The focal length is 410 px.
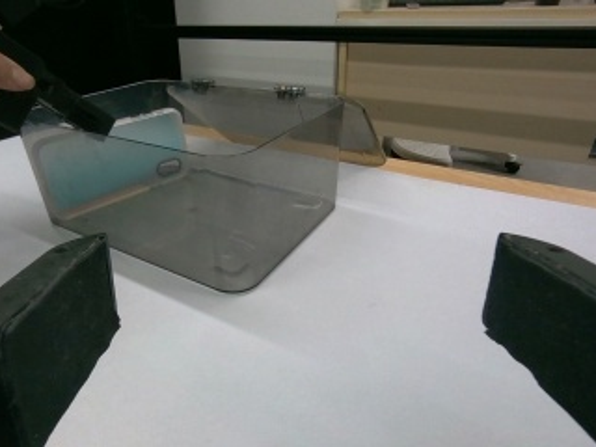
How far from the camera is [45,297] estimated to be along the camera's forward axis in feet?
0.214

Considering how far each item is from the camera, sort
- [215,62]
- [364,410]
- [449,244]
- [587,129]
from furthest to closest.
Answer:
[215,62]
[587,129]
[449,244]
[364,410]

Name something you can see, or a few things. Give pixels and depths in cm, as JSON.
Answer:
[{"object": "case", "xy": [121, 155], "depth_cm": 25.5}, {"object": "box wall", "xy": [243, 187], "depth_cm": 23.2}]

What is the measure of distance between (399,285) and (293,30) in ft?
3.526

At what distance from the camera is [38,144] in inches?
11.68

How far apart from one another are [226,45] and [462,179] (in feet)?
4.571

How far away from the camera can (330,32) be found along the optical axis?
112.5 centimetres

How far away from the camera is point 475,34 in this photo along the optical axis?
975mm

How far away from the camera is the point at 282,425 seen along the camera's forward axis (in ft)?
0.614

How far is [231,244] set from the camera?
25.1cm

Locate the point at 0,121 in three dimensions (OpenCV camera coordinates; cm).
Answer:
(-21.9, -7.5, 27.8)

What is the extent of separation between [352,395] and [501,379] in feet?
0.258

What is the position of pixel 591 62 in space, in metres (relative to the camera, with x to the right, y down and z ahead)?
(0.779, -0.431, 1.148)

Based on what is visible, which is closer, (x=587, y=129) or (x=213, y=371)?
(x=213, y=371)

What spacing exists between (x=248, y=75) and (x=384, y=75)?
0.545 meters

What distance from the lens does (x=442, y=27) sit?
100.3 cm

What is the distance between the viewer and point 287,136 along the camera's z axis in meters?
0.258

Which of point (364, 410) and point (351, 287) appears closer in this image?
point (364, 410)
